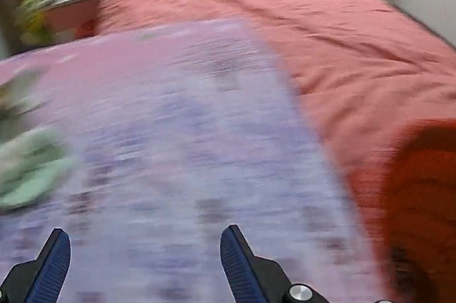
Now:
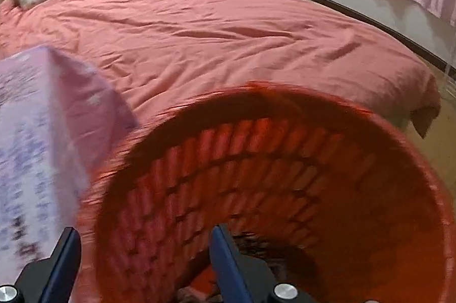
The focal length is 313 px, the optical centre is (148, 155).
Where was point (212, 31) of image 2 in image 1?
[347, 43]
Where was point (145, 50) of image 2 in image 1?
[285, 46]
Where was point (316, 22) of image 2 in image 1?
[438, 58]
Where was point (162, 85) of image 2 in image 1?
[309, 85]
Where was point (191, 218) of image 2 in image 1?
[380, 228]
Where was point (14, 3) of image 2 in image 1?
out of view
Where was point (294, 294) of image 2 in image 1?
on the gripper
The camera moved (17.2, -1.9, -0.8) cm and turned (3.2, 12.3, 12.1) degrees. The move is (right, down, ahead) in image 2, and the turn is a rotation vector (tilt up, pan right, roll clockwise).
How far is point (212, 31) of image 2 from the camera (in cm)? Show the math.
Same point in image 1: (347, 43)
Lens distortion: too large to triangulate
Depth by eye ≈ 100.8 cm
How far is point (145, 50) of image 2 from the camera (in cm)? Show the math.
Same point in image 1: (285, 46)
Lens distortion: too large to triangulate
Depth by eye ≈ 96.7 cm
